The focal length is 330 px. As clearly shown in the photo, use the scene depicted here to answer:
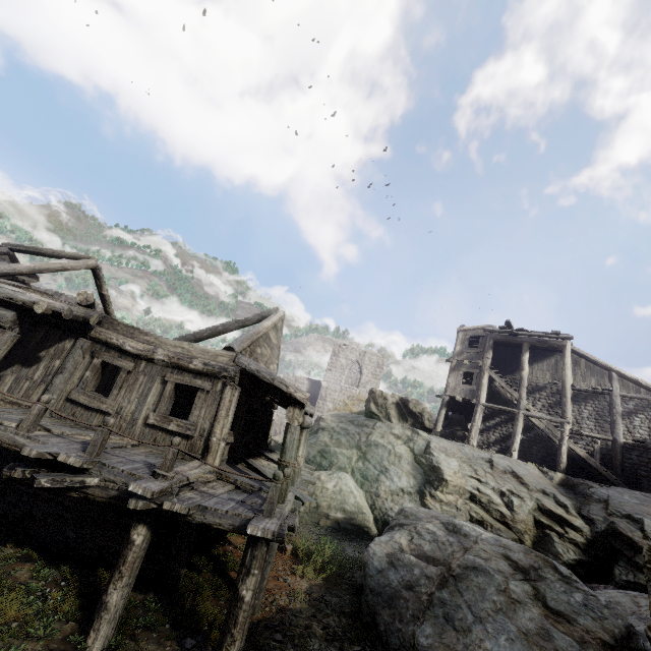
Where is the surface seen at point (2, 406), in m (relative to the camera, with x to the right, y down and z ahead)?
(-8.76, 2.19, 8.83)

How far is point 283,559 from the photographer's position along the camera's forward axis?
10.4 metres

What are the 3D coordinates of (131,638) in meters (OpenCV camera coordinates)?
(-3.47, 5.61, 5.84)

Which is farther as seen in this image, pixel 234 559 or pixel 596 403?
pixel 596 403

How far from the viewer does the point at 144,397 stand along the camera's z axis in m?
9.09

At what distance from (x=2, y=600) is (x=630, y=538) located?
19208 mm

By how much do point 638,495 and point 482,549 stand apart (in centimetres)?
1278

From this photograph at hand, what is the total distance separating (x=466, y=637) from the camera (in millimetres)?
6305

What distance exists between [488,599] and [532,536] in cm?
1015

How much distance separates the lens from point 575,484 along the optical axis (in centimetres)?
1666

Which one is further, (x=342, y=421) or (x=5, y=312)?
(x=342, y=421)

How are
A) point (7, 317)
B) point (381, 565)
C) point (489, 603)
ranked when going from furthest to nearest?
point (381, 565) > point (7, 317) > point (489, 603)

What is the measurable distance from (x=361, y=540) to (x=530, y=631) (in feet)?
30.4

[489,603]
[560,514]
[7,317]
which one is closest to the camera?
[489,603]

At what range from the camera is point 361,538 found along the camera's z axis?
47.1 feet

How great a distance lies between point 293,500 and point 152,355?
564 cm

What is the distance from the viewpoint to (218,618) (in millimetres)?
6625

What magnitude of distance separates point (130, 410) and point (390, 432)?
14.0m

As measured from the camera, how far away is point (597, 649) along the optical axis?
549 cm

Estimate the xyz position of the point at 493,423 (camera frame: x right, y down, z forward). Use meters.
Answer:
(11.83, 6.90, 22.88)

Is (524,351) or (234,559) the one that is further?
(524,351)

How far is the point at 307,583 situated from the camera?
940 cm

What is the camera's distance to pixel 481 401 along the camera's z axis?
21828 millimetres
